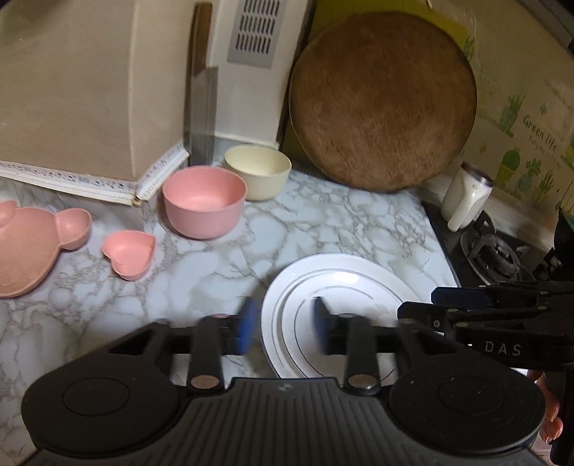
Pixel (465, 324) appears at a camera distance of 11.8 centimetres.
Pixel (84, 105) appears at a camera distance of 22.1 centimetres.
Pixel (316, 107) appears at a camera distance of 42.8 centimetres.
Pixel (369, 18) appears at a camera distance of 30.6 centimetres.
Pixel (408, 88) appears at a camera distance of 38.9 centimetres.
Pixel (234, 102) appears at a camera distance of 44.6 centimetres.
